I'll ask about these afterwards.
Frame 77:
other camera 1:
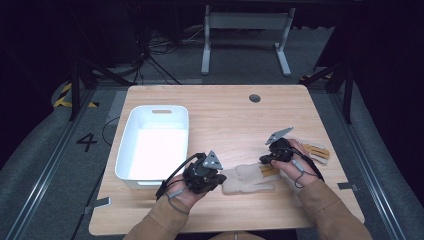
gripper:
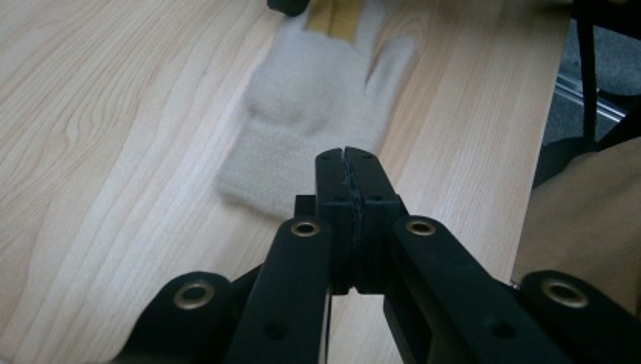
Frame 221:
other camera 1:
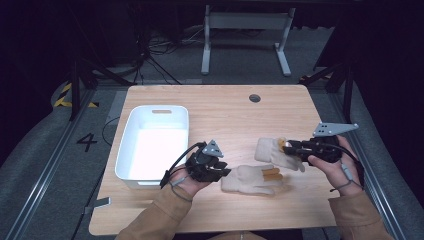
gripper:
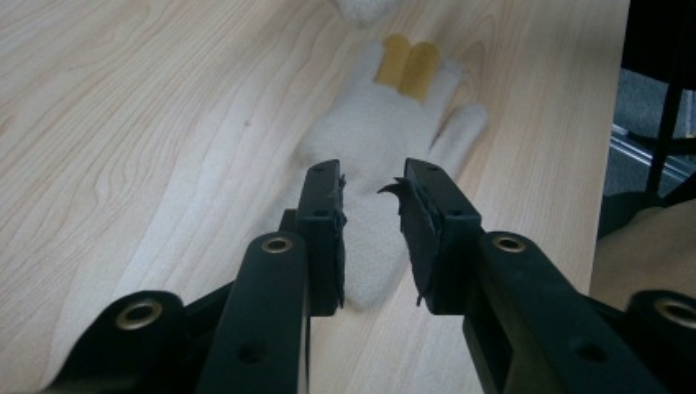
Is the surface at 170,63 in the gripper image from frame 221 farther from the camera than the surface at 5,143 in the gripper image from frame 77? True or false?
True.
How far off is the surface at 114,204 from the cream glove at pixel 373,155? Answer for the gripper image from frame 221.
About 15.4 centimeters.
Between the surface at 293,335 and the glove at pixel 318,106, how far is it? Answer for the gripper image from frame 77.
About 19.6 centimeters.
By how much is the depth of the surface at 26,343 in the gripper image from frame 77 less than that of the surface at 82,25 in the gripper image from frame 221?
8.6 centimeters.
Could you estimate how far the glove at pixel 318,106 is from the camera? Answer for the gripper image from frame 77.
About 23.0 centimeters.
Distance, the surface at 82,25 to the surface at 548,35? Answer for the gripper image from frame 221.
About 36.9 centimeters.
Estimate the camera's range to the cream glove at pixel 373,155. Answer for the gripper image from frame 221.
About 23.3 centimeters.
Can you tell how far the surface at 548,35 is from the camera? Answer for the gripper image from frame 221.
About 31.1 centimeters.
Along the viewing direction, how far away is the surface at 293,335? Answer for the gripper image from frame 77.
About 5.0 centimeters.
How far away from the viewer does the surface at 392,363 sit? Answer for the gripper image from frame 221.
About 18.1 centimeters.
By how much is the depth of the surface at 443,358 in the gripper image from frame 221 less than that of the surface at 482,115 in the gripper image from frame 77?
5.7 centimeters.
